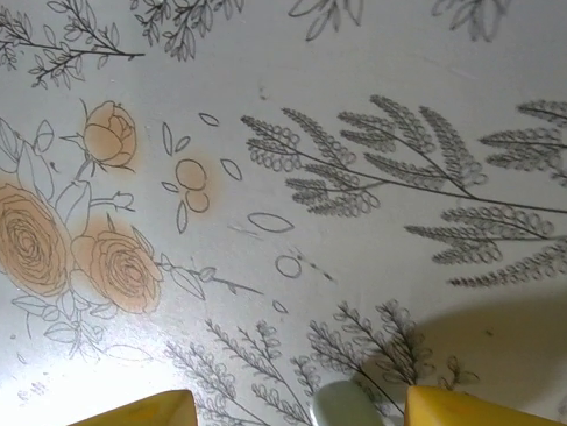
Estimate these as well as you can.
> Tell me the distance from the viewpoint to point (231, 141). Report lengths in inches.
Around 4.1 inches.
> Looking at this photo, what's the depth of point (560, 82)? Report lengths in inches.
Around 2.9 inches.
> point (158, 143) further from lens than point (427, 45)
Yes.
> Given 7 inches, is point (359, 179) nearer the camera than that?
Yes.
> So how far away from us is point (484, 295) in this picture? Report lengths in inches.
Around 3.5 inches.
> How far is point (470, 158) from where the picture was taken? Report lengths in inches.
Around 3.2 inches.
